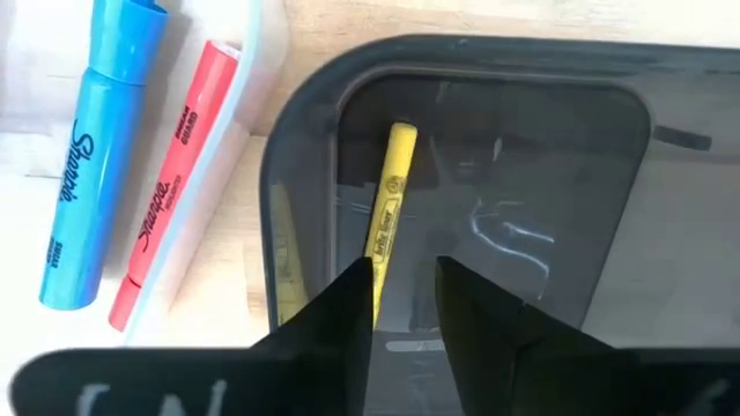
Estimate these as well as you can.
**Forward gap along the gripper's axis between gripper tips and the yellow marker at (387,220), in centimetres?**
3 centimetres

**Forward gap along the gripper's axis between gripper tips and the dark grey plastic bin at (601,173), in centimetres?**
5 centimetres

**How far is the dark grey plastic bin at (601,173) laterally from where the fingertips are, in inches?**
right by 3 inches

